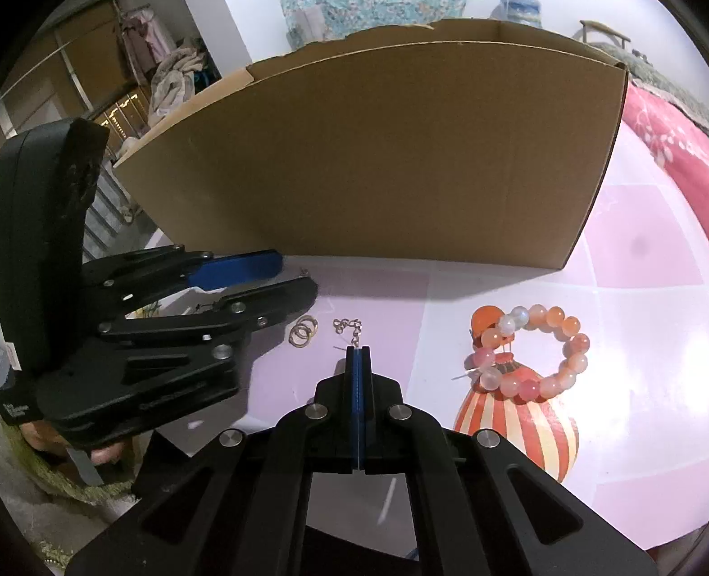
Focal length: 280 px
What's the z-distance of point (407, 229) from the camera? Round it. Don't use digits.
Thirteen centimetres
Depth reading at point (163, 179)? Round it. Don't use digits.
Thirteen centimetres
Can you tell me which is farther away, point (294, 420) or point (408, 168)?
Point (408, 168)
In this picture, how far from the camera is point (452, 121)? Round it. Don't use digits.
Seven centimetres
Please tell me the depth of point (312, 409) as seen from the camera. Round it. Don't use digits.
Eight centimetres
